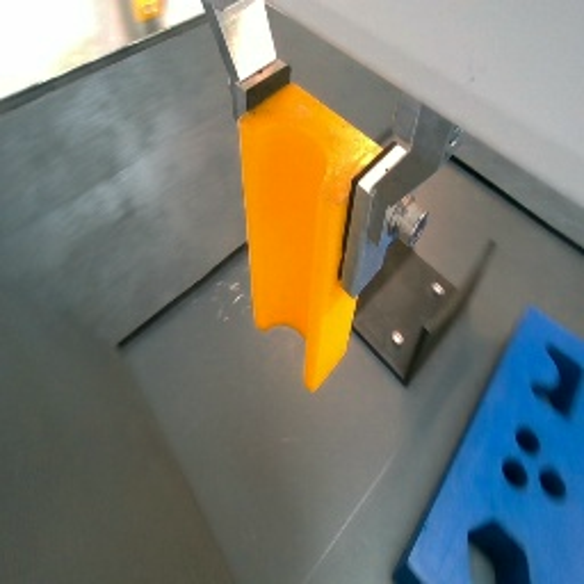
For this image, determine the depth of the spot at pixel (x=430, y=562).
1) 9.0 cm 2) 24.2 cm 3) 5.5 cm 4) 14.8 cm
2
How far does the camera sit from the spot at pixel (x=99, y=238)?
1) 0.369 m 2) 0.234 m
1
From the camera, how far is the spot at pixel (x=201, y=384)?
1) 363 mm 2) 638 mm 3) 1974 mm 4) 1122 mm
1
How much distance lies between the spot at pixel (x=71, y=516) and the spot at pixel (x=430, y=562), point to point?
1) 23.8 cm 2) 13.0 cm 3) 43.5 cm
1
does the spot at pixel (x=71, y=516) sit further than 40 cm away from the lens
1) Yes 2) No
2
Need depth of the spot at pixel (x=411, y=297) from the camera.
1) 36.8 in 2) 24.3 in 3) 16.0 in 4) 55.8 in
3
